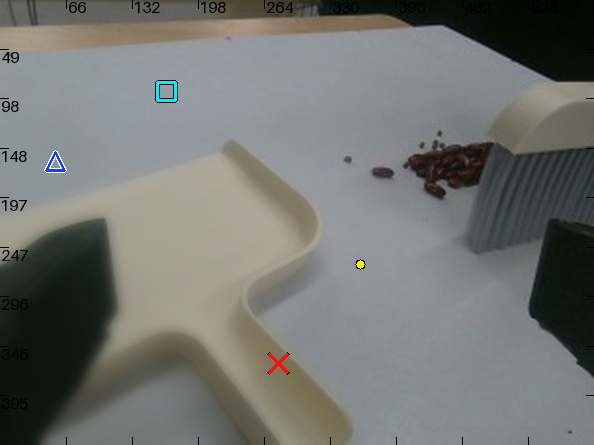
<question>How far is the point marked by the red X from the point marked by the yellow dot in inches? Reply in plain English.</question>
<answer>A string stretched from the point marked by the red X to the point marked by the yellow dot would measure 3.3 inches.</answer>
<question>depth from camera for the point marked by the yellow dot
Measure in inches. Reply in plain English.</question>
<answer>Relative to the camera, the point marked by the yellow dot sits at a depth of 9.1 inches.</answer>
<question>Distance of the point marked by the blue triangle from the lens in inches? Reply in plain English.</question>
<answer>Relative to the camera, the point marked by the blue triangle sits at a depth of 9.2 inches.</answer>
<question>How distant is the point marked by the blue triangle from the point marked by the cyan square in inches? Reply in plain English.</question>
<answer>The point marked by the cyan square and the point marked by the blue triangle sit about 4.6 inches from each other.</answer>
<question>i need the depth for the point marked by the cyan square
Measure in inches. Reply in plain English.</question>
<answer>The point marked by the cyan square appears at a camera distance of 12.7 inches.</answer>
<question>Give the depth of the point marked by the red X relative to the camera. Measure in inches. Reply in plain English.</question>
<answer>The distance from the camera to the point marked by the red X is 6.6 inches.</answer>
